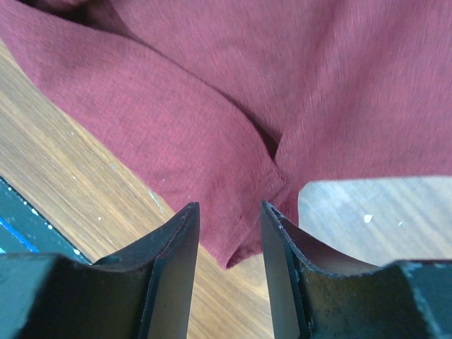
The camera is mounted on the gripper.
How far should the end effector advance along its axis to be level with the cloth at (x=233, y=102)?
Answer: about 7.8 cm
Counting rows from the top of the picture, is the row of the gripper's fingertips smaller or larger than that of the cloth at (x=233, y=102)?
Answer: larger
